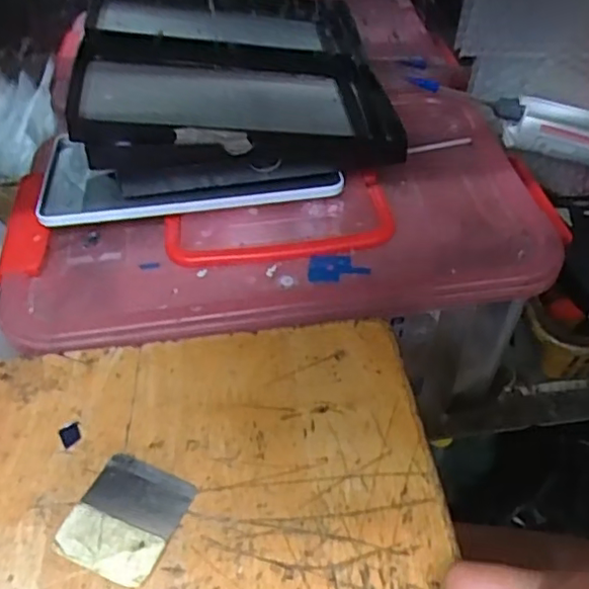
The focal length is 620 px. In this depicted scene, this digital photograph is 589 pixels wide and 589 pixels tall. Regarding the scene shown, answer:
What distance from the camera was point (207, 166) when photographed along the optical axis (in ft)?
1.217

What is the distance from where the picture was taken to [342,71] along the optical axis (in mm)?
433

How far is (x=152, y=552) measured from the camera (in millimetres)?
209

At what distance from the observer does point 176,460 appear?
0.770ft

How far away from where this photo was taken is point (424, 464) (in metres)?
0.230

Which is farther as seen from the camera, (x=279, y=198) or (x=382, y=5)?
(x=382, y=5)

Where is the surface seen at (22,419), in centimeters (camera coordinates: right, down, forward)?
(-10.8, 5.0, 24.8)

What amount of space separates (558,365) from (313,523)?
0.997ft

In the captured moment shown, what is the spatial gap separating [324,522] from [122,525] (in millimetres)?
70

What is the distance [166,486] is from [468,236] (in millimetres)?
231

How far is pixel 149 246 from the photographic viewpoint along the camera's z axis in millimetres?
372

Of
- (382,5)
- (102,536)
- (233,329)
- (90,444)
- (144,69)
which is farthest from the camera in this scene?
(382,5)

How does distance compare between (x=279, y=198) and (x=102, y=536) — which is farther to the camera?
(x=279, y=198)

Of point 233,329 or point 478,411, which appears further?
point 478,411

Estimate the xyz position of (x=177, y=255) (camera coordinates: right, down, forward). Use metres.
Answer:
(-0.067, -0.022, 0.357)

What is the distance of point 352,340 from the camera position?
271 millimetres

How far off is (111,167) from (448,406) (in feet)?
0.877

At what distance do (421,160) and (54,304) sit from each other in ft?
0.809

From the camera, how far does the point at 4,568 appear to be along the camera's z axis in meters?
0.210

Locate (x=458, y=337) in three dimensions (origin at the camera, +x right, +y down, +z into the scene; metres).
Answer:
(0.101, 0.026, 0.381)

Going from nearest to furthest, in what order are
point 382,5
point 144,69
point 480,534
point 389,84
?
point 480,534 < point 144,69 < point 389,84 < point 382,5

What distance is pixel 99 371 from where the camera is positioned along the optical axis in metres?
0.265
